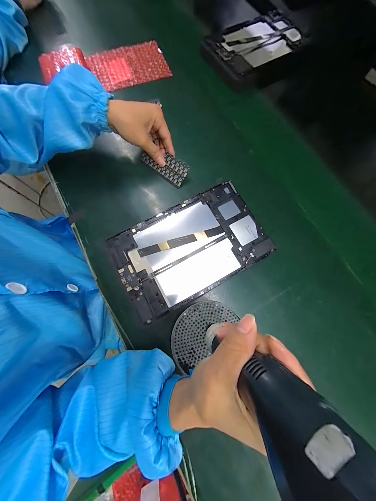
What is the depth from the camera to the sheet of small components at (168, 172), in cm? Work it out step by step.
Edge pixels: (142, 152), (183, 182)
Real size parallel to the image plane ≈ 9.8 cm
Size in pixels = √((183 − 142)² + (182 − 152)²) = 51 px
Focal length ≈ 170 px
Distance from the camera = focal length × real size ÷ size in pixels = 170 × 9.8 ÷ 51 = 32.7 cm
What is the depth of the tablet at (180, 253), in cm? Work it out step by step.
Edge pixels: (122, 285), (254, 217)
Real size parallel to the image plane ≈ 24.4 cm
Size in pixels = √((254 − 122)² + (285 − 217)²) = 148 px
Distance from the camera = focal length × real size ÷ size in pixels = 170 × 24.4 ÷ 148 = 28.0 cm
